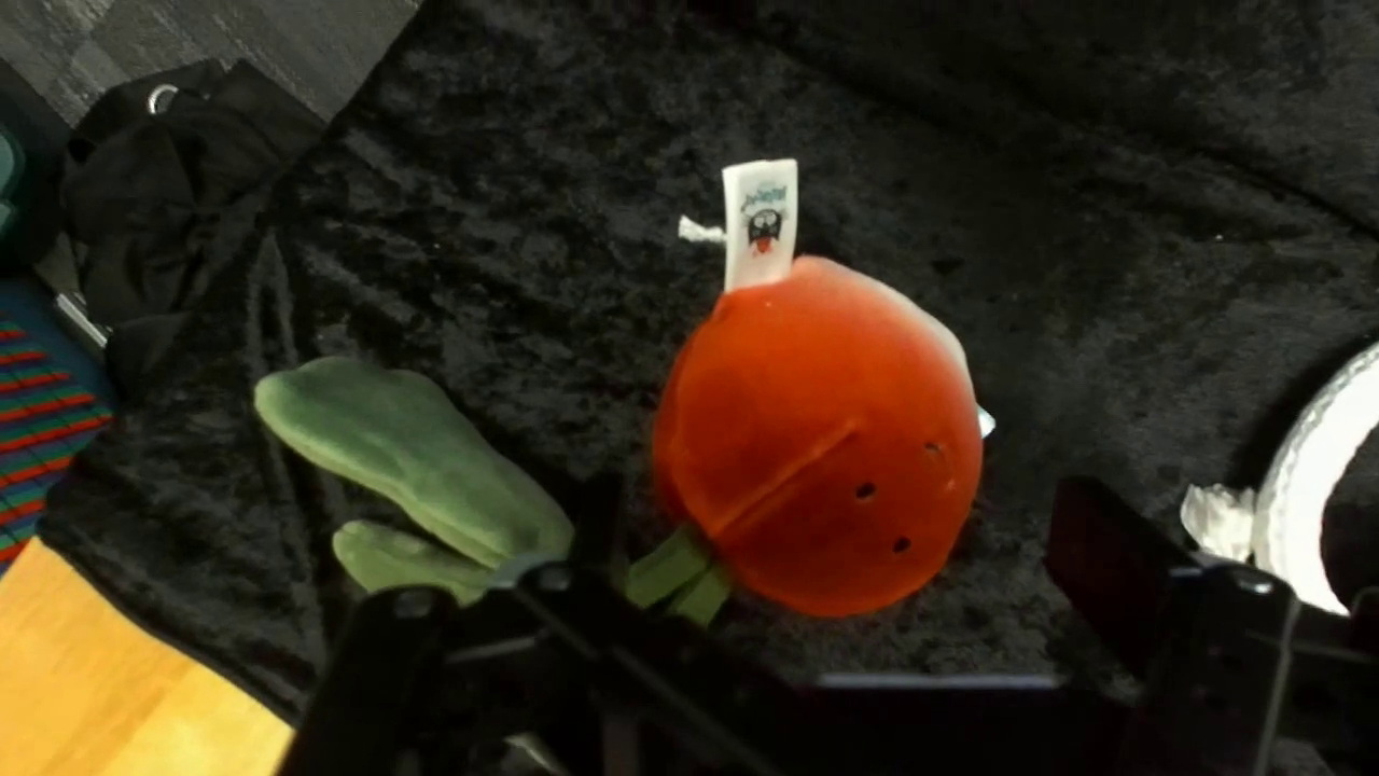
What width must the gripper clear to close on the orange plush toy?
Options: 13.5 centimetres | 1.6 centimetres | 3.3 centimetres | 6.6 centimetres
6.6 centimetres
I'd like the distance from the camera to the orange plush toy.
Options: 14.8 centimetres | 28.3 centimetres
14.8 centimetres
